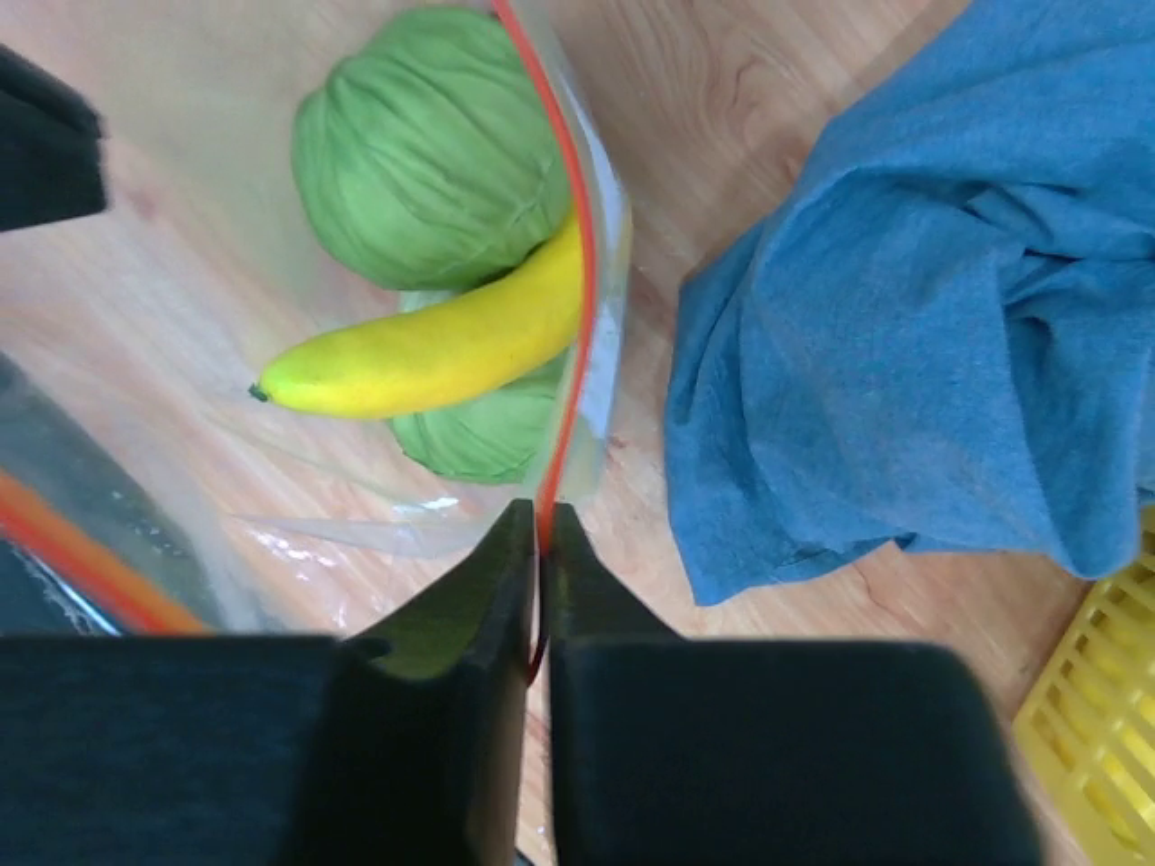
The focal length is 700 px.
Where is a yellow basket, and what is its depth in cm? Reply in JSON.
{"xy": [1085, 726], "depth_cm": 31.2}
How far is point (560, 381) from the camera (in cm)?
26.6
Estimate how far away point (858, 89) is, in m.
0.318
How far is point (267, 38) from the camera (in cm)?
33.3
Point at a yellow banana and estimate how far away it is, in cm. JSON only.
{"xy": [446, 352], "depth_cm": 21.2}
